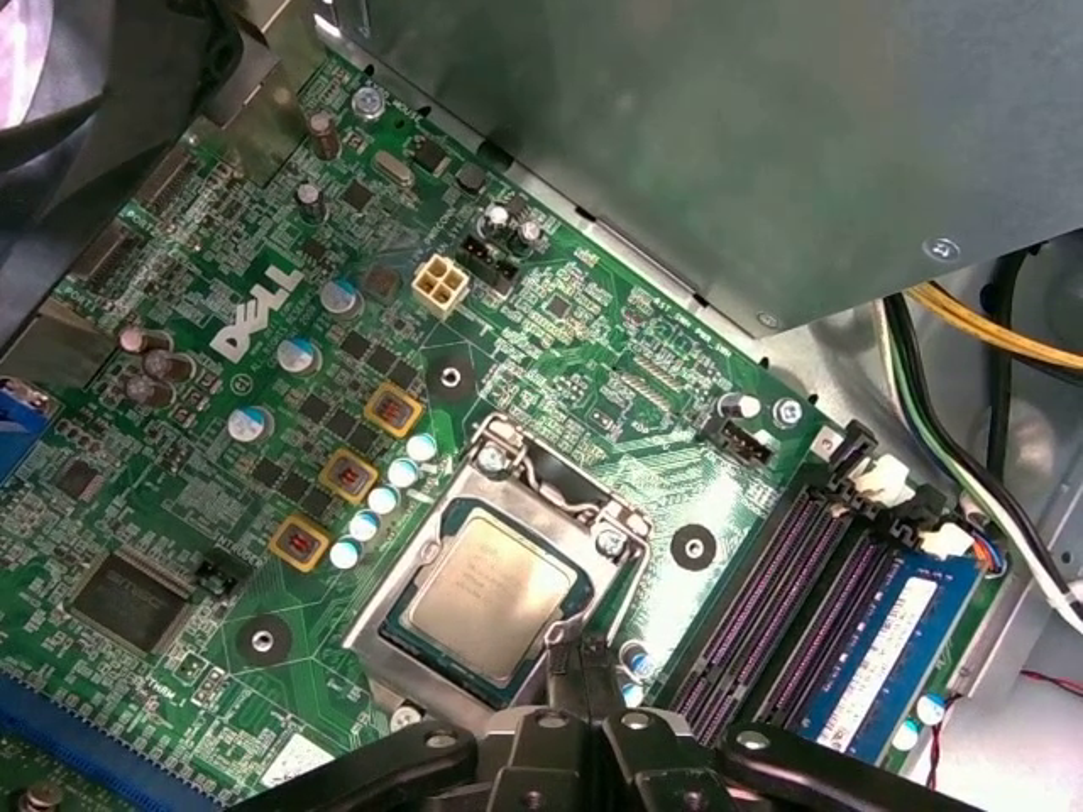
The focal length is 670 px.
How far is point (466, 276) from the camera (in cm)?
15.4
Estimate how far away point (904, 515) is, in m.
0.165
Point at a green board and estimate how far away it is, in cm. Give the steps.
Pixel: (588, 356)
Edge pixels: (154, 758), (552, 215)
Span in the image = √((552 - 154)² + (758 - 215)²) = 673 px
Physical span ≈ 15.8 cm
Distance from the camera = focal length · physical span / span in the image = 670 · 15.8 / 673 = 15.7 cm
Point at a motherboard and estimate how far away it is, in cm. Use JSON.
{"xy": [381, 381], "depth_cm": 16.2}
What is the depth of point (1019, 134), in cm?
8.6
